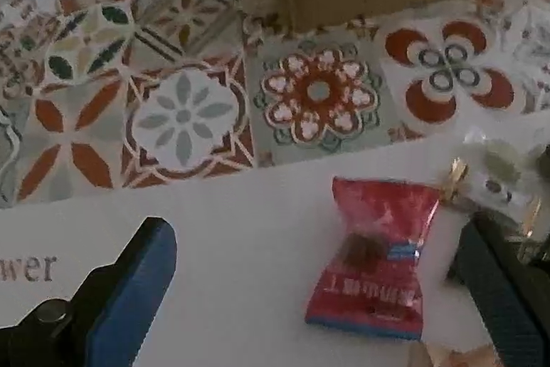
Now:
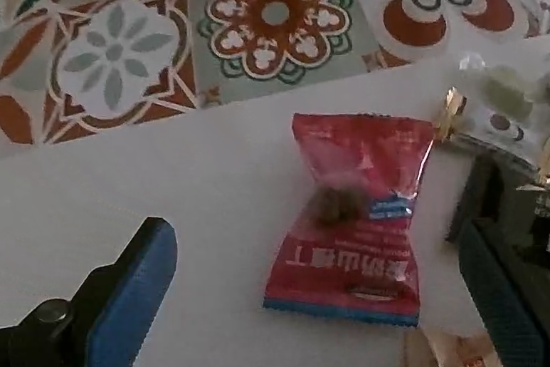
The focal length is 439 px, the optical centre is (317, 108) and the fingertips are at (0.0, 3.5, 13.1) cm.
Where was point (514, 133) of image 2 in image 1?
[504, 196]
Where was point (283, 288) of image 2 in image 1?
[320, 309]
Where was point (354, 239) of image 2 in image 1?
[375, 274]
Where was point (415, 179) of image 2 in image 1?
[424, 230]
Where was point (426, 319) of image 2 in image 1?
[427, 335]
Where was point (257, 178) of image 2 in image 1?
[302, 227]
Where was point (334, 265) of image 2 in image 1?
[359, 292]
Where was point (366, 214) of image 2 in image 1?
[385, 256]
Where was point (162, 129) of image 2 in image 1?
[226, 183]
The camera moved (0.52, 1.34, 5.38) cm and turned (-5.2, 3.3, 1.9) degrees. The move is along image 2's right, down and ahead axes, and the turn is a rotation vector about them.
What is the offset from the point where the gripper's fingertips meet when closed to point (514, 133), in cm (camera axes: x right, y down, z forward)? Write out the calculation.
In image 1: (504, 196)
Lens distortion: too large to triangulate
Depth by eye ≈ 17.4 cm
Right of the camera ≈ 8.5 cm
Down from the camera ≈ 1.1 cm
From the fingertips = (right, down, depth) - fingertips = (8.5, 1.1, 17.4) - (0.0, 3.5, 13.1) = (8.5, -2.4, 4.3) cm
Would closing now pinch that exact spot? no
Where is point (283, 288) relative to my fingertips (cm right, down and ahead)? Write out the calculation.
In image 1: (320, 309)
Lens distortion: too large to triangulate
Depth by eye ≈ 14.7 cm
Right of the camera ≈ -1.2 cm
Down from the camera ≈ 6.4 cm
From the fingertips = (right, down, depth) - fingertips = (-1.2, 6.4, 14.7) - (0.0, 3.5, 13.1) = (-1.2, 2.9, 1.6) cm
Would closing now pinch that exact spot? no
